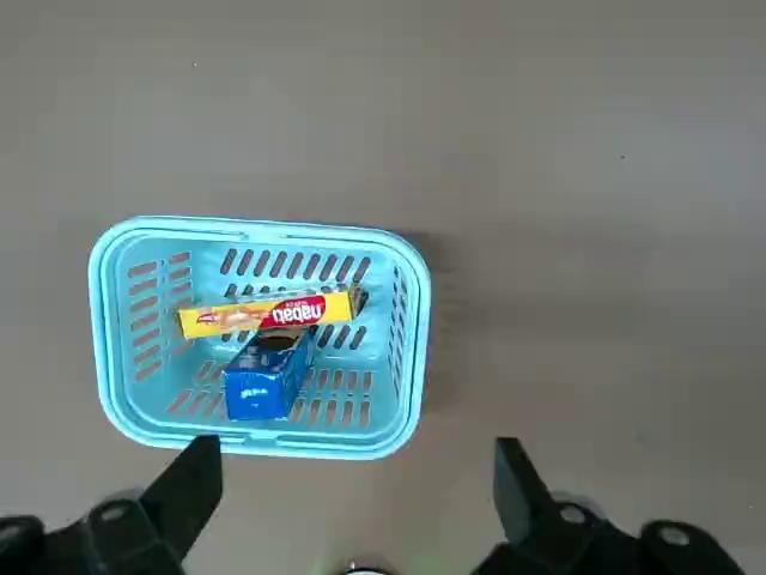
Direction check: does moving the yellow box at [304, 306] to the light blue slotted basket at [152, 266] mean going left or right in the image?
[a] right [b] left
b
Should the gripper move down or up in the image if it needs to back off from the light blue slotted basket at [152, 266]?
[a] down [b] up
a
